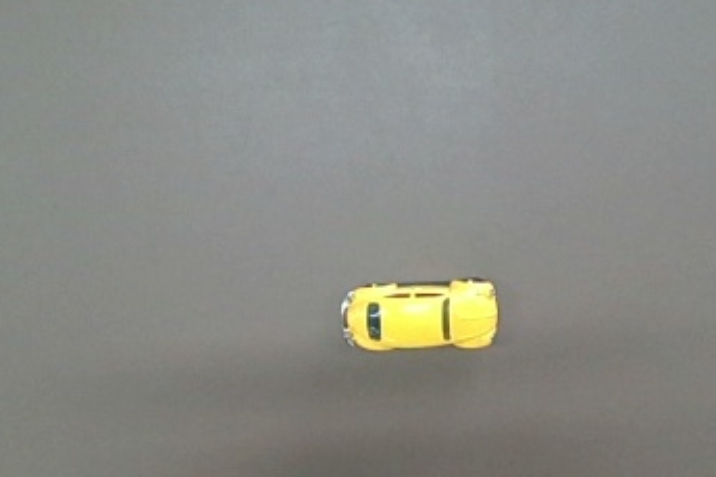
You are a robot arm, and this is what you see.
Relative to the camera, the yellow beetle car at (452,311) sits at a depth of 559 millimeters.
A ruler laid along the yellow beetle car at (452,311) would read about 109 millimeters.
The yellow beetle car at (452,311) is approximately 44 millimeters in width.
